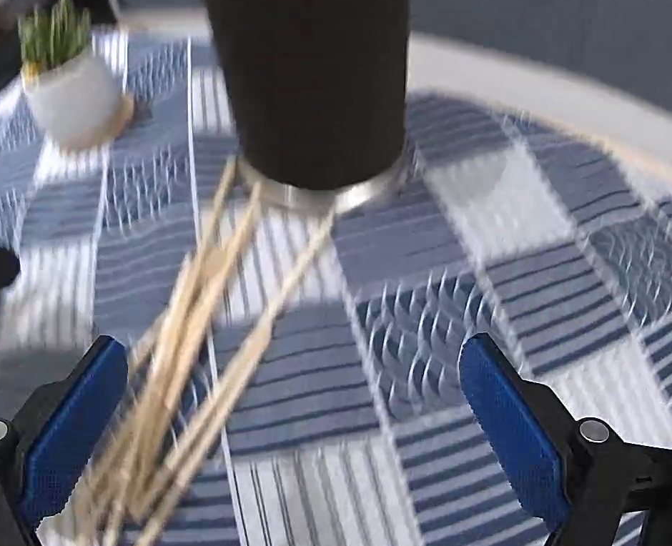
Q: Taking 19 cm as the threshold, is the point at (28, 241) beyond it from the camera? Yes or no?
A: yes
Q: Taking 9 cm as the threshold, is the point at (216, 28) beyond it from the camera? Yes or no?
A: yes
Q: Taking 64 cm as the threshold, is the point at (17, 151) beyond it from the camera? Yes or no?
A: no
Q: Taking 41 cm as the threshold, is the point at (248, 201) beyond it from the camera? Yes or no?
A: no
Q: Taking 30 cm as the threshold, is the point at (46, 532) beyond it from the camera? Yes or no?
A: no
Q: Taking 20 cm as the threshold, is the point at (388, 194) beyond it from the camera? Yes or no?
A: yes
